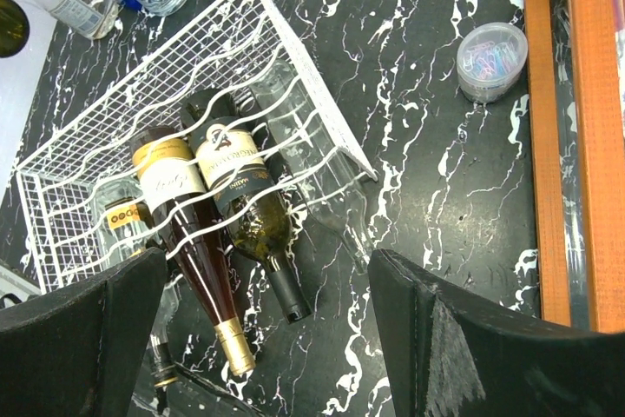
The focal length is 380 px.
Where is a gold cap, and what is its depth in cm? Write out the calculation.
Pixel: (228, 330)
Opposite edges: (225, 322), (245, 371)
Size in pixels = sqrt((245 - 225)^2 + (371 - 322)^2) = 53 px
Real size: about 6.0 cm
Distance = focal length * real size / size in pixels = 380 * 6.0 / 53 = 43.0 cm
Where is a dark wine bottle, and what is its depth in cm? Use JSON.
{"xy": [259, 230], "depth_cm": 41.1}
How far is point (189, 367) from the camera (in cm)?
50.3
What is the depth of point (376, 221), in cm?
42.7
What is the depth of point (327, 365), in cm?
42.8
